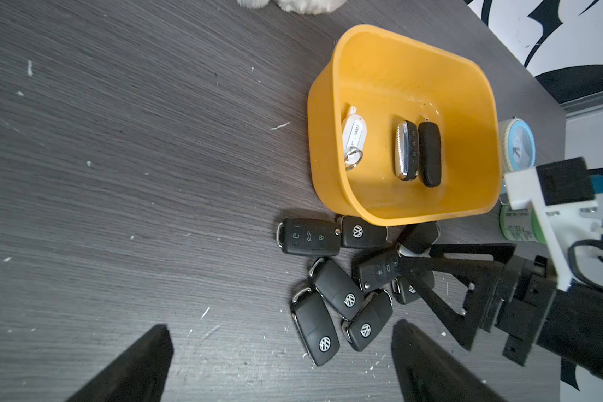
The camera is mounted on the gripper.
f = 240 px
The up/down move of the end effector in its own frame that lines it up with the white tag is 38mm up.
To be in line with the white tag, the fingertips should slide 80mm right.
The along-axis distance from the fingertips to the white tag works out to 191mm.
